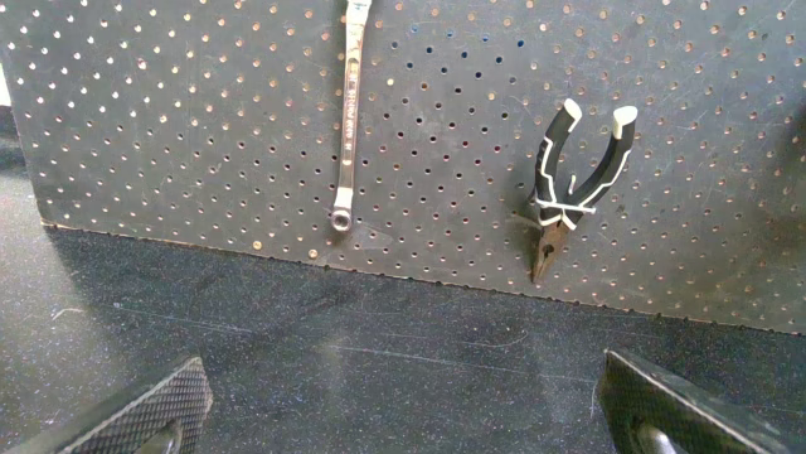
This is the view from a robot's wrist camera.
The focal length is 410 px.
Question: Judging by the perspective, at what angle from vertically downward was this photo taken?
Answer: About 60°

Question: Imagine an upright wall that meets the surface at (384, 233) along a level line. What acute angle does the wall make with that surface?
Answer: About 6°

